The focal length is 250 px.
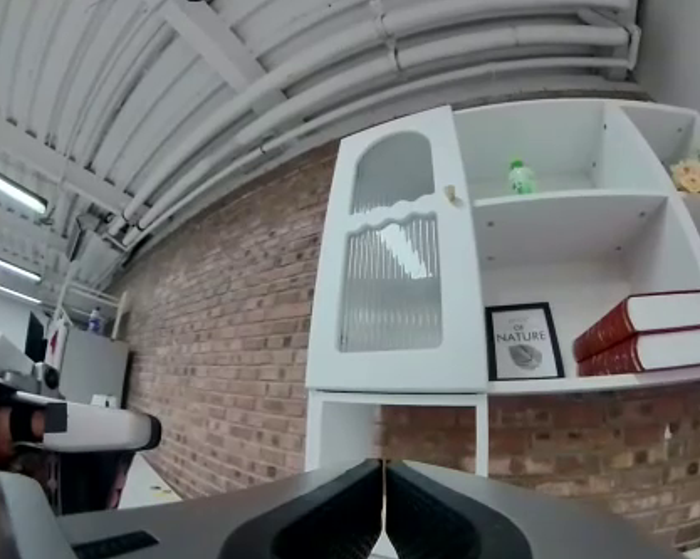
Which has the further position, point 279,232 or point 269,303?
point 279,232

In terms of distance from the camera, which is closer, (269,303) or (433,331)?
(433,331)

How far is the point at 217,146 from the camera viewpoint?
1588 mm

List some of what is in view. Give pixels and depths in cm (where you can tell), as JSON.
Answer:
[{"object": "door", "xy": [395, 266], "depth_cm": 43.7}, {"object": "books", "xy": [670, 321]}]

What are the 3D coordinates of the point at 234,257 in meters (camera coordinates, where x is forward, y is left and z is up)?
(1.347, 0.617, 0.129)

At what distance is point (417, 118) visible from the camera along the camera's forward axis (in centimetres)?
59.0

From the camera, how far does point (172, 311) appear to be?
1.544m

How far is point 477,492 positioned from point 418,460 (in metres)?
0.611

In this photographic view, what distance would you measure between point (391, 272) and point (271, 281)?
78.1 cm

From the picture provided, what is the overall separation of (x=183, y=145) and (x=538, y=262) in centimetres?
186.0

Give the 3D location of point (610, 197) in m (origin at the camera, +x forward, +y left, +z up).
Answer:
(0.312, -0.441, 0.173)

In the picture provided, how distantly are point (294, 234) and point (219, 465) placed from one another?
1.053 m

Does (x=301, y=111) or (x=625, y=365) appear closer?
(x=625, y=365)

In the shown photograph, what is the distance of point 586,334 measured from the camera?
1.128ft

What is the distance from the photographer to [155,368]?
1.429 m

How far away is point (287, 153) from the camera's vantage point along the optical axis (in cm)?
154.4

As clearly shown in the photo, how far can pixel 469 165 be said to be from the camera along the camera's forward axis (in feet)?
2.200

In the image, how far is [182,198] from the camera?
1.800m
